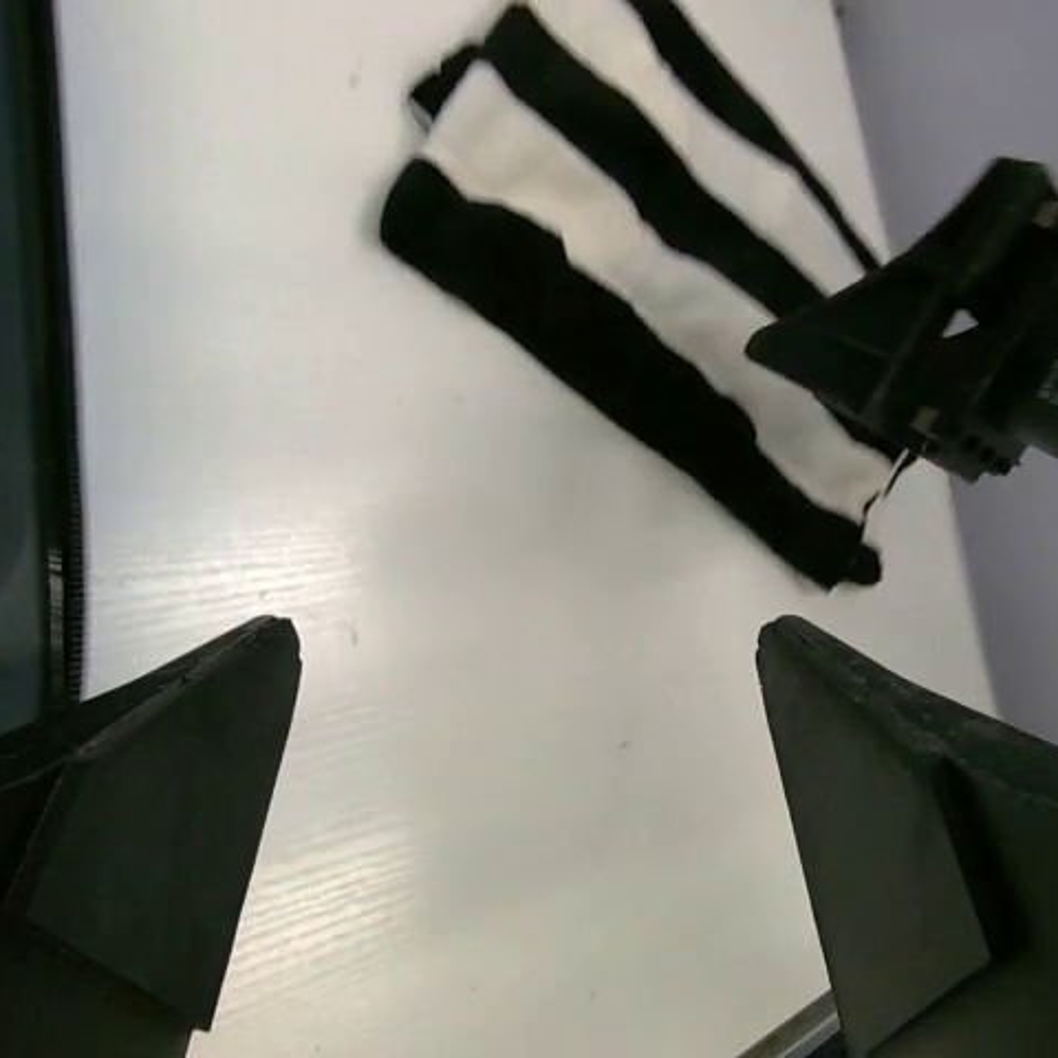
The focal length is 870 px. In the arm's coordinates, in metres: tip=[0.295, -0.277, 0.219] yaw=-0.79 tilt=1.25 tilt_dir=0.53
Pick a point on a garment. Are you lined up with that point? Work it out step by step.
Garment: at (602, 192)
Spot straight below the gripper: (197, 715)
Gap right in the image ≈ 0.169 m
Gap up in the image ≈ 0.280 m
Image right, in the arm's axes = (cos(yaw), sin(yaw)) = (cos(-0.79), sin(-0.79)) = (0.704, -0.710)
Image up, in the arm's axes = (-sin(yaw), cos(yaw)) = (0.710, 0.704)
Move = gap right × image right + gap up × image up = 0.169 × (0.704, -0.710) + 0.280 × (0.710, 0.704) = (0.318, 0.077) m
Target = tip + move = (0.295, -0.277) + (0.318, 0.077) = (0.613, -0.200) m
Length of the move = √(0.318² + 0.077²) = 0.327 m
Lined up (within 0.02 m)? 0.327 ≥ 0.02, so no
